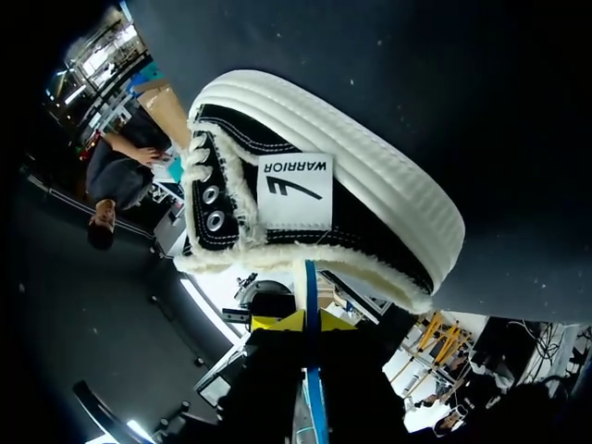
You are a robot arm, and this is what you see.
lens-to-pixel (x=242, y=141) distance ... 0.106 metres.
farther from camera (pixel (x=466, y=288) vs the shoe at (x=351, y=177)) ... Pixel (x=466, y=288).
pixel (x=144, y=228)/pixel (x=431, y=367) farther from lens ... Pixel (x=144, y=228).
distance the shoe at (x=351, y=177) to pixel (x=144, y=228) ... 4.647 metres.
estimated depth of pixel (x=325, y=235) ... 0.090 metres.
pixel (x=325, y=235) / pixel (x=466, y=288) distance ... 0.121 metres.
